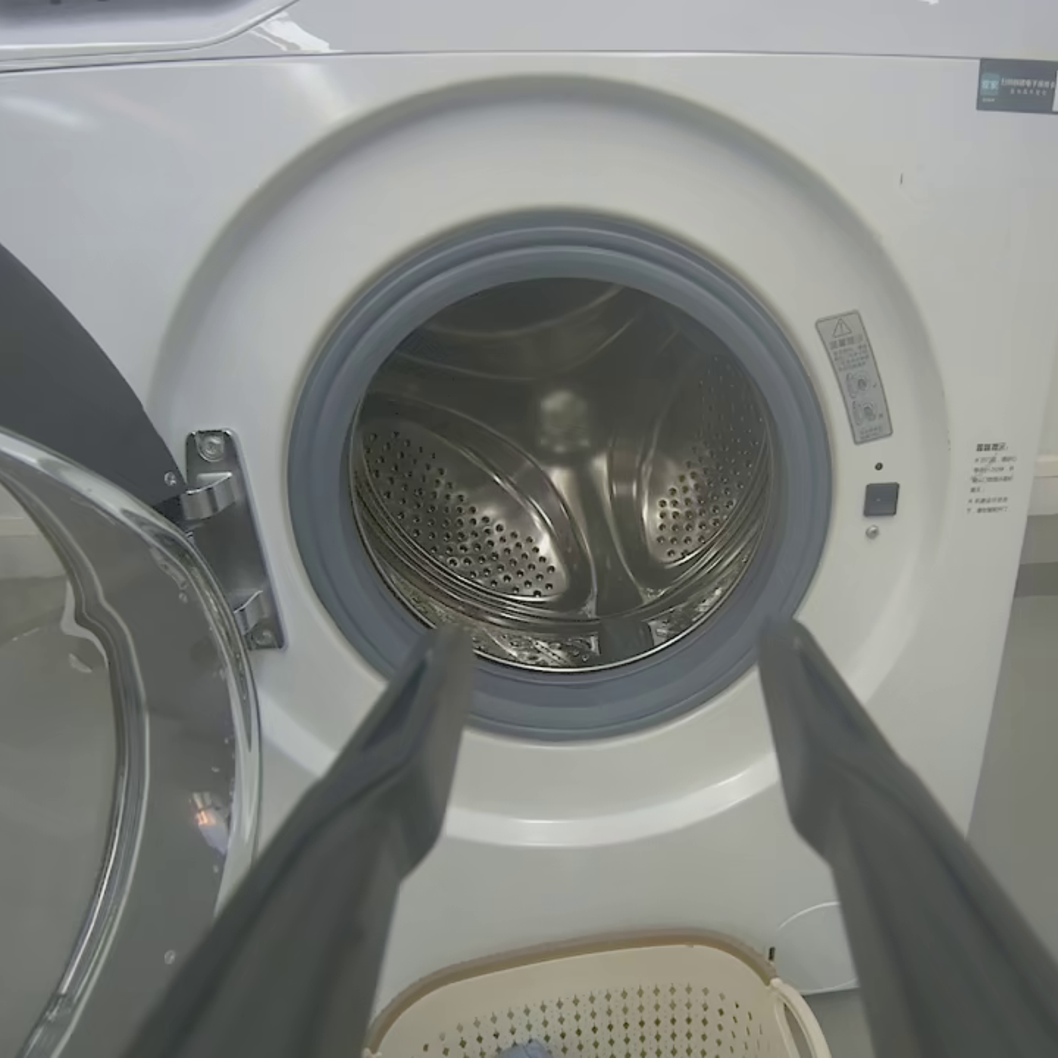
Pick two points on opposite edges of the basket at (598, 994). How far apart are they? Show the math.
Real size: about 27.8 cm
Opposite edges: (403, 994), (798, 994)
Size in pixels = 798 - 403 = 395 px
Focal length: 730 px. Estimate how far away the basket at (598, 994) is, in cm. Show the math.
Depth = focal length * real size / size in pixels = 730 * 27.8 / 395 = 51.4 cm
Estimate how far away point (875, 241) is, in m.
0.40
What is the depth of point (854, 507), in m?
0.47
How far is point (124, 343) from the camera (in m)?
0.37
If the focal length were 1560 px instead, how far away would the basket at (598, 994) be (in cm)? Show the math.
Depth = focal length * real size / size in pixels = 1560 * 27.8 / 395 = 109.8 cm
